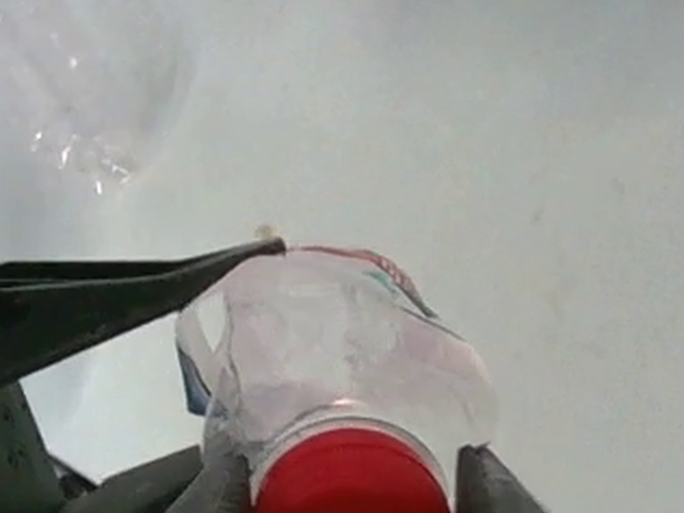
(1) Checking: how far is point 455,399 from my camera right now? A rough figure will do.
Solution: 0.17 m
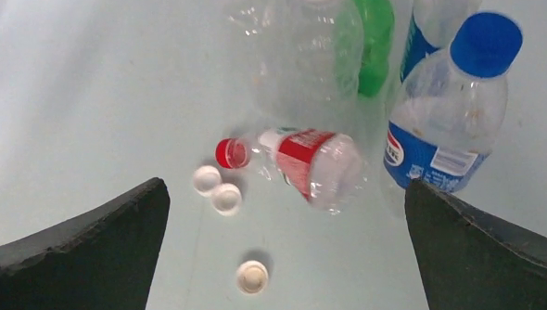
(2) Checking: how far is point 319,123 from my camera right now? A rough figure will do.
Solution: 0.44 m
